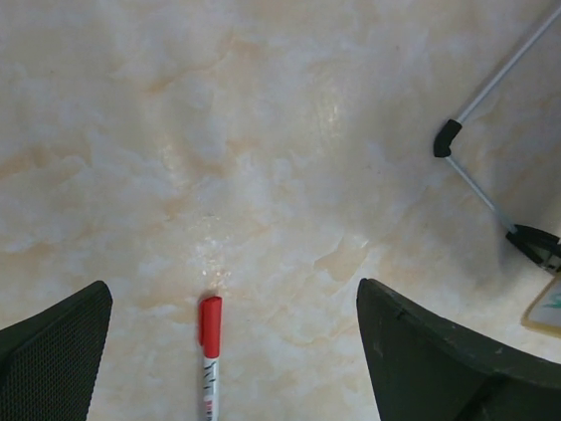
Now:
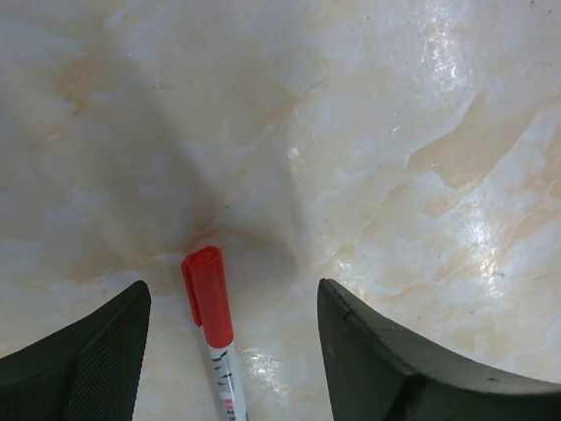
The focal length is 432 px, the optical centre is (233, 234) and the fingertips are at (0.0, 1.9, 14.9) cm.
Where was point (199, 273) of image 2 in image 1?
[209, 308]
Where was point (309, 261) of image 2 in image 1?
[264, 313]
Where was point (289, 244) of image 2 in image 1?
[255, 301]
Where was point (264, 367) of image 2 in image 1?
[230, 386]
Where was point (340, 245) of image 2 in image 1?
[280, 305]
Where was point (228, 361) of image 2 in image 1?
[215, 370]
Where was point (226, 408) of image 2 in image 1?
[206, 409]
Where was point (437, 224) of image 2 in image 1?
[329, 300]
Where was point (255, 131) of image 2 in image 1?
[241, 240]
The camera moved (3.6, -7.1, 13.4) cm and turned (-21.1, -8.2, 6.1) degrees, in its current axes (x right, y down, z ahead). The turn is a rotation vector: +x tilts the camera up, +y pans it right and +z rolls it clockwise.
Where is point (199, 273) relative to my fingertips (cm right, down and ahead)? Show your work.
In image 1: (209, 308)
Lens distortion: small
With the camera's turn undone = (209, 308) rotated by (21.1, 8.2, -6.1) degrees = (271, 146)
Shift in y = 146 - 273 = -127 px
Pixels from centre = 146 - 234 = -88 px
Depth = (focal length * move down - pixels from centre * move ahead) / shift = (432 * (-7.1) - (-88) * 13.4) / (-127) = (-3067.2 - (-1179.2)) / (-127) = -1888 / (-127) = 14.9 cm
Right of the camera = (x - centre x) * depth / focal length = (199 - 233) * 14.9 / 432 = -1.2 cm
Down from the camera = (y - centre y) * depth / focal length = (273 - 234) * 14.9 / 432 = 1.3 cm
From the fingertips = (right, down, depth) - fingertips = (-1.2, 1.3, 14.9) - (0.0, 1.9, 14.9) = (-1.2, -0.6, 0.0) cm
Between the fingers? yes
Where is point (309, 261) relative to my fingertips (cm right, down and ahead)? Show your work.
In image 1: (264, 313)
Lens distortion: small
With the camera's turn undone = (264, 313) rotated by (21.1, 8.2, -6.1) degrees = (328, 145)
Shift in y = 145 - 261 = -116 px
Pixels from centre = 145 - 234 = -89 px
Depth = (focal length * move down - pixels from centre * move ahead) / shift = (432 * (-7.1) - (-89) * 13.4) / (-116) = (-3067.2 - (-1192.6)) / (-116) = -1874.6 / (-116) = 16.2 cm
Right of the camera = (x - centre x) * depth / focal length = (309 - 233) * 16.2 / 432 = 2.9 cm
Down from the camera = (y - centre y) * depth / focal length = (261 - 234) * 16.2 / 432 = 1.0 cm
From the fingertips = (right, down, depth) - fingertips = (2.9, 1.0, 16.2) - (0.0, 1.9, 14.9) = (2.9, -0.9, 1.3) cm
Between the fingers? no
